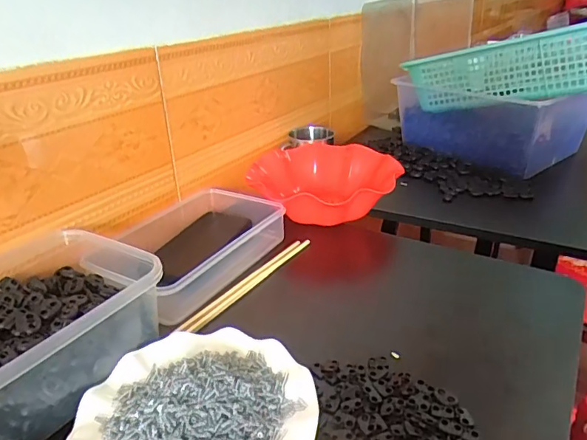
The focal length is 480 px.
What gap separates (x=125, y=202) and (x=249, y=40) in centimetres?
33.3

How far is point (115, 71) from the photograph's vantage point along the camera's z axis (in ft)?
1.821

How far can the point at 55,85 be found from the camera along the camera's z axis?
0.495 m

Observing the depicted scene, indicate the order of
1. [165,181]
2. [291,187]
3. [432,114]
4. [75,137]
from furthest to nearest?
[432,114] > [291,187] > [165,181] > [75,137]

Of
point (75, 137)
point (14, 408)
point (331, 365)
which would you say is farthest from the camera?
point (75, 137)

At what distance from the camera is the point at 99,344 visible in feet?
1.401

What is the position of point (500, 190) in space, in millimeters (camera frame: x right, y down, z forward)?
(334, -48, 777)

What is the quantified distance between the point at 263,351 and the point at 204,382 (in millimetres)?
70

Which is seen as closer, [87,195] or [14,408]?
[14,408]

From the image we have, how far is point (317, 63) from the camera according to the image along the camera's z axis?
38.82 inches

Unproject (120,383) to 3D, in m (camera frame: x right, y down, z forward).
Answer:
(-0.148, 0.140, 0.412)

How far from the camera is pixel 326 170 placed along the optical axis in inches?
31.92

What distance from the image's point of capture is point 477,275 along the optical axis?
57.8 cm

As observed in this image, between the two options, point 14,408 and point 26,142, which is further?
point 26,142

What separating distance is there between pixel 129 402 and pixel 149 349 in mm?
62

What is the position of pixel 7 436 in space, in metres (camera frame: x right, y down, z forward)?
(-0.212, 0.161, 0.356)

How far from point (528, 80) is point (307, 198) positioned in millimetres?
403

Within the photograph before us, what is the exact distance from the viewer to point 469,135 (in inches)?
34.14

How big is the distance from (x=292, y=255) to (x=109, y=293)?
23.7 cm

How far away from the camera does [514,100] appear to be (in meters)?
0.767

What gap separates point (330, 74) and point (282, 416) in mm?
808

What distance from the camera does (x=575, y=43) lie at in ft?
2.165
